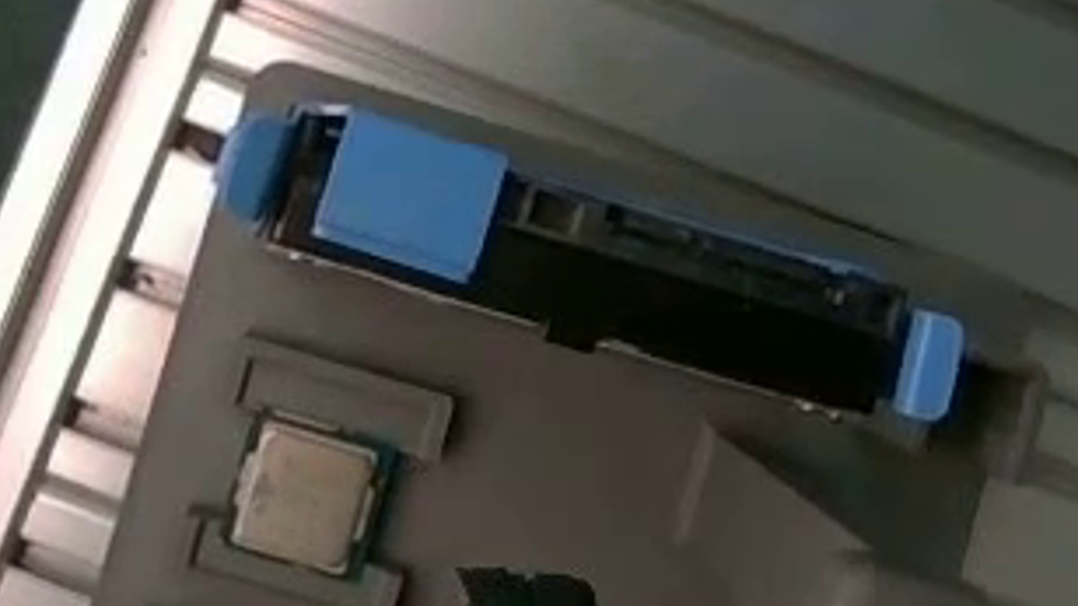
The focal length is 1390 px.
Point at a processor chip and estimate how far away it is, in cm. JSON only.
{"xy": [306, 492], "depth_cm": 35.1}
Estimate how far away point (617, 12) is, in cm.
37.8
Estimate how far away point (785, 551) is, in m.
0.27
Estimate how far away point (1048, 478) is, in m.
0.38
